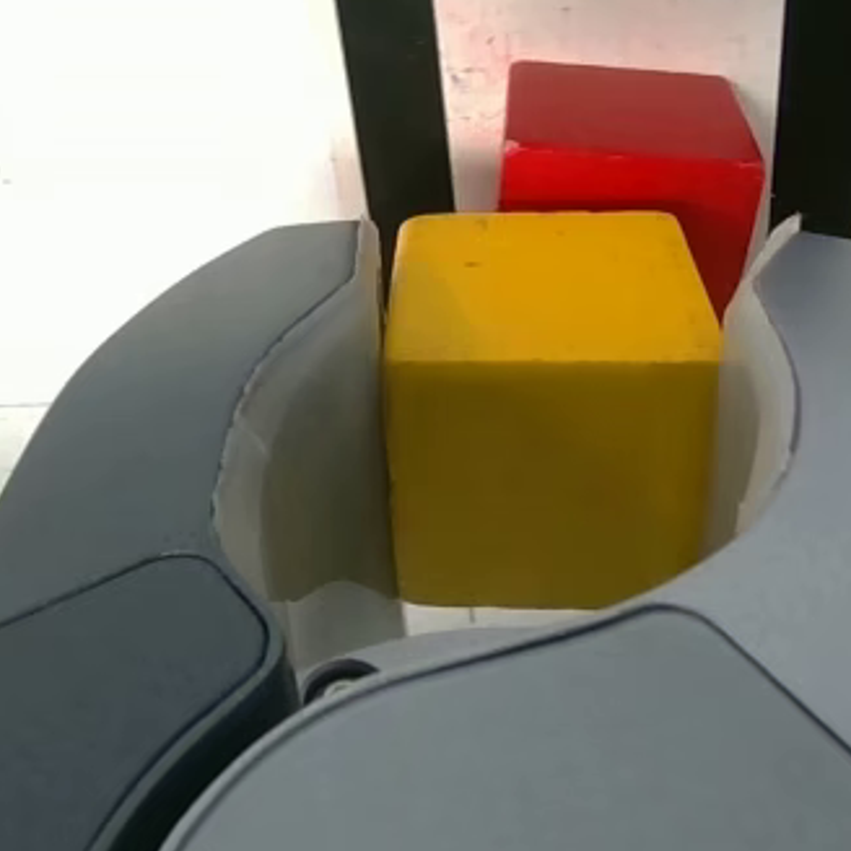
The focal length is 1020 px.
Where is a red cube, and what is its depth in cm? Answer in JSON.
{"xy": [631, 167], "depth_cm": 15.1}
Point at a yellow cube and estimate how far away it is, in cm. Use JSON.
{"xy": [548, 403], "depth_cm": 11.3}
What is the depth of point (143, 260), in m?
0.222
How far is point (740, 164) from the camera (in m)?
0.149
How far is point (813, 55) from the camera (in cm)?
18.1
